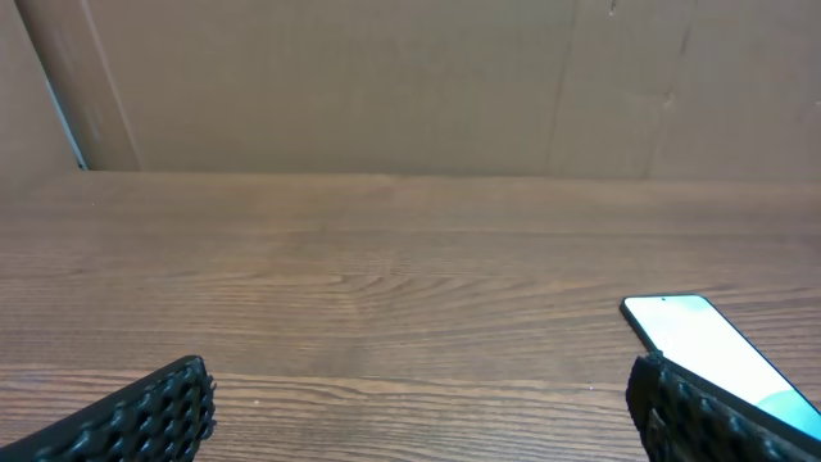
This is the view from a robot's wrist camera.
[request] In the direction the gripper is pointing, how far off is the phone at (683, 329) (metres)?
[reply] 0.192 m
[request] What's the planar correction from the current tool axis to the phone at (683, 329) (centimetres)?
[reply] 21.7 cm right / 14.3 cm down
